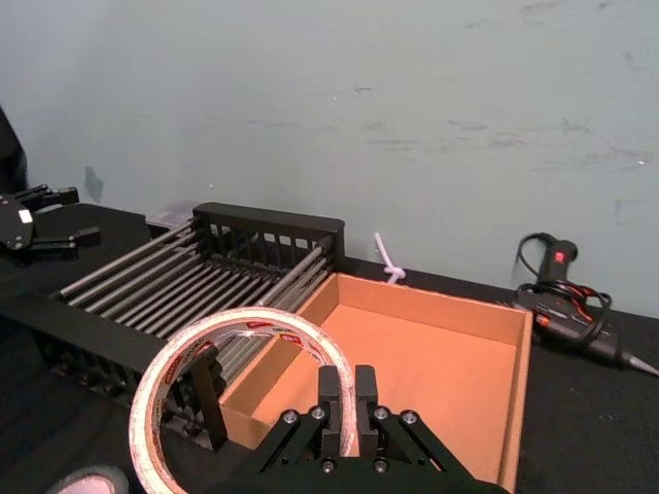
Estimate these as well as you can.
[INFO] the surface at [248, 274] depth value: 515 mm
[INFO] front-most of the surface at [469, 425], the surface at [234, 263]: the surface at [469, 425]
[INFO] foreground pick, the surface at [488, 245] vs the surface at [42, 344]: the surface at [42, 344]
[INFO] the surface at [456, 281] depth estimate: 490 mm
